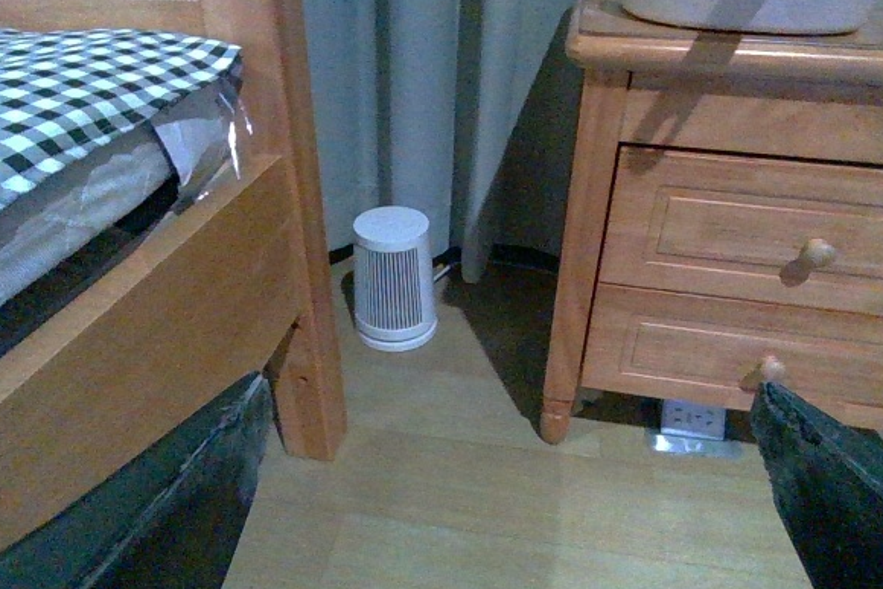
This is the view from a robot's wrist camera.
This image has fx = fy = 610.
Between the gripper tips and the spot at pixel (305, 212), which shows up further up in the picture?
the spot at pixel (305, 212)

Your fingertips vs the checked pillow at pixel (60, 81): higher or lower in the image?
lower

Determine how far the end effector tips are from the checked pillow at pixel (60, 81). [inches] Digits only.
13.7

